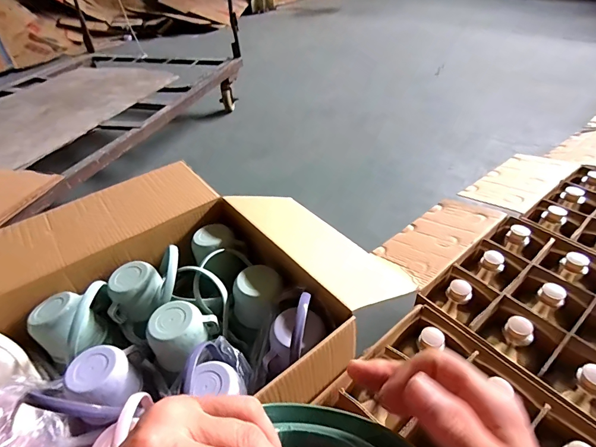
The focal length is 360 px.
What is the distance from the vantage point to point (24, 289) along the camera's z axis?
2.117 feet

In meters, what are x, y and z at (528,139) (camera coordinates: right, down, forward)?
(1.106, -0.401, 1.725)

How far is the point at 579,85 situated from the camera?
204.2cm

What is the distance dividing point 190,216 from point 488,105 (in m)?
1.998

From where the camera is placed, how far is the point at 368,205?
5.086ft

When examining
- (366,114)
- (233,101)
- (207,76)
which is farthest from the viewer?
(366,114)

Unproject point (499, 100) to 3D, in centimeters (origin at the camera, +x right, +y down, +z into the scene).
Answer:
(119.5, -73.2, 213.2)

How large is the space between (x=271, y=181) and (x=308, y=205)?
237mm

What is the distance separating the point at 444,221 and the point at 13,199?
1.243 metres

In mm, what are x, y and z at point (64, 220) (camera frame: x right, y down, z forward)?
(-524, -6, 806)

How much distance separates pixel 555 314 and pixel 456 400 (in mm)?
644

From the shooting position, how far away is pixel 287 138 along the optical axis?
1920 mm

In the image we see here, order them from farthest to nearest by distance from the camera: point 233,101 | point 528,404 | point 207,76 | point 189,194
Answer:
point 233,101 > point 207,76 > point 189,194 > point 528,404

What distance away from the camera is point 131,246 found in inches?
28.98

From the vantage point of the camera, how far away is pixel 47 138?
4.800 ft

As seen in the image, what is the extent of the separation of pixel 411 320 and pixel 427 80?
2330mm

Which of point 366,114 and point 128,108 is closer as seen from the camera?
point 128,108

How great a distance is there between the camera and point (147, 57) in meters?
2.447

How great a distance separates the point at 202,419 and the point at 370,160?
155.8 cm

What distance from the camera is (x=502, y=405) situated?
18.6cm

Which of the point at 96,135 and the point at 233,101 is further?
the point at 233,101

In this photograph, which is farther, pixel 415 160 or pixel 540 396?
pixel 415 160

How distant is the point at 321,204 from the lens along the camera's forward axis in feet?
5.064
